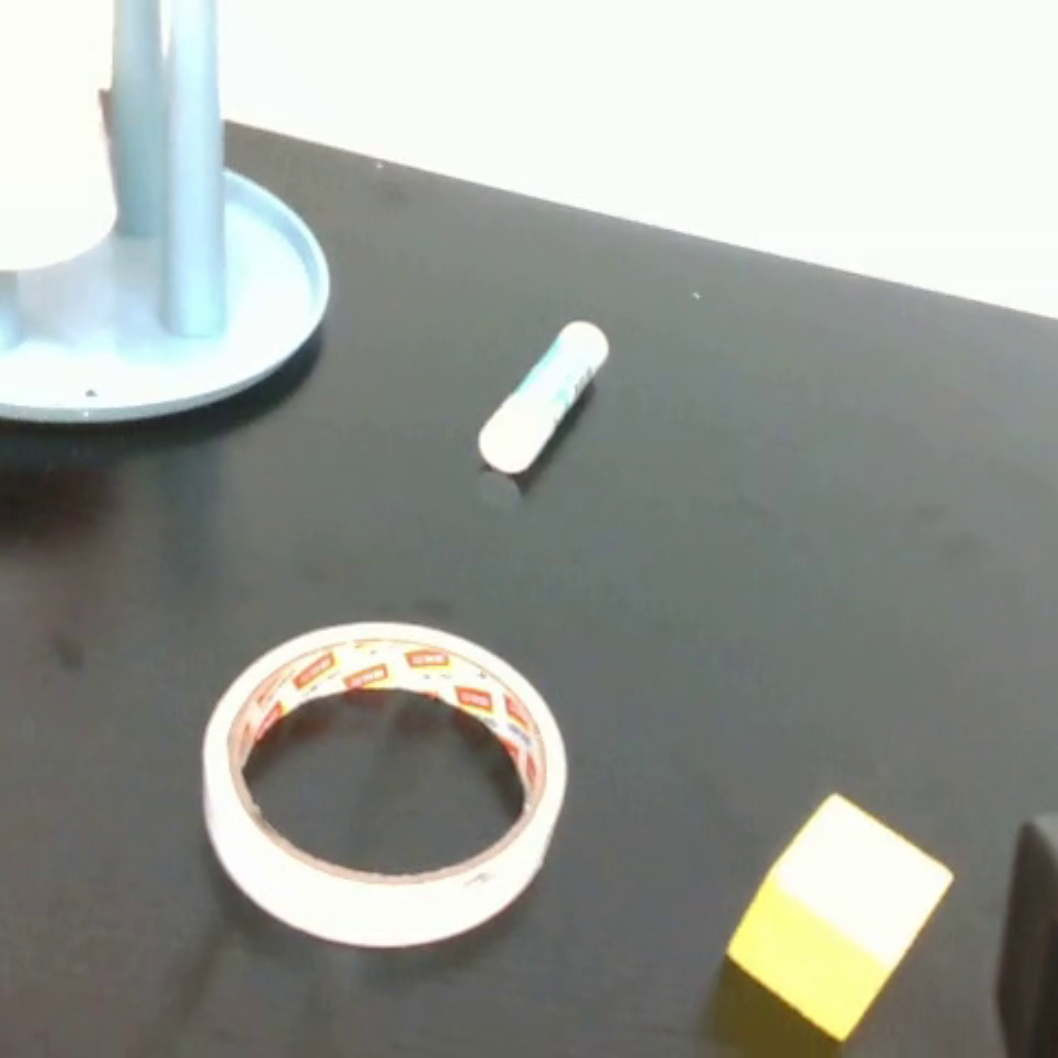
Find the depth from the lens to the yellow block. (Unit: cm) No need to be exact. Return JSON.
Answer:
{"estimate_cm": 30}
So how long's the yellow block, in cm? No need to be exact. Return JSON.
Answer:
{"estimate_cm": 5}
